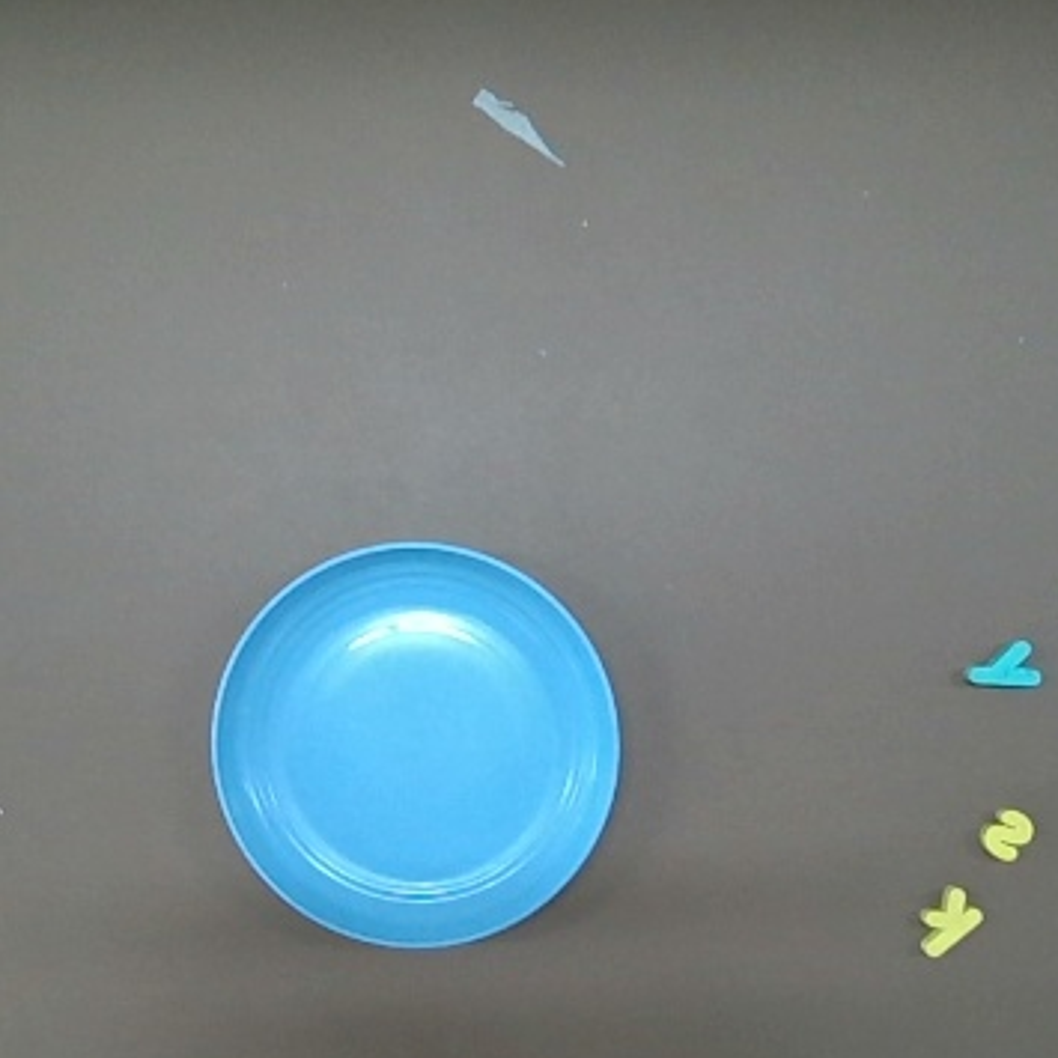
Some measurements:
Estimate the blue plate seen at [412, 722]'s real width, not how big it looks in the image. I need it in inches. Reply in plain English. The physical width of the blue plate seen at [412, 722] comes out to 8 inches.
